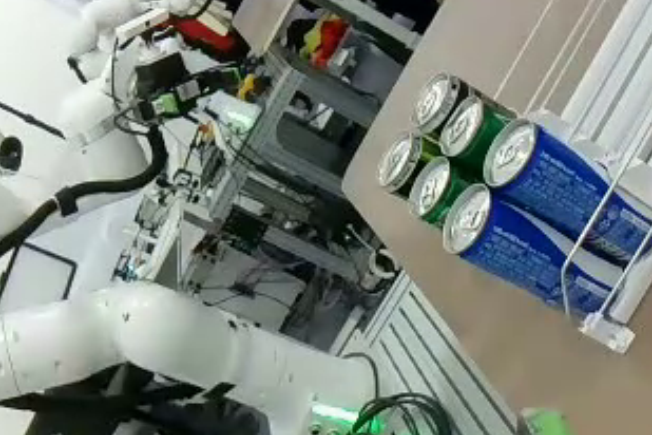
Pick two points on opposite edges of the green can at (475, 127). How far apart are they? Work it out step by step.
Actual span ≈ 5.4 cm
Endpoints: (455, 161), (492, 102)
Span in pixels = √((492 - 455)² + (161 - 102)²) = 70 px
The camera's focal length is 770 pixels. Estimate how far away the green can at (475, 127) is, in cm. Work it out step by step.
Depth = focal length × actual span / span in pixels = 770 × 5.4 / 70 = 59.4 cm
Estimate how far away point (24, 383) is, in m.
0.907
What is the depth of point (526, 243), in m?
0.503
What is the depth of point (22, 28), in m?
4.150
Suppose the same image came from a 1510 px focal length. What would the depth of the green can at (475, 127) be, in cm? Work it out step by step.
Depth = focal length × actual span / span in pixels = 1510 × 5.4 / 70 = 116.5 cm
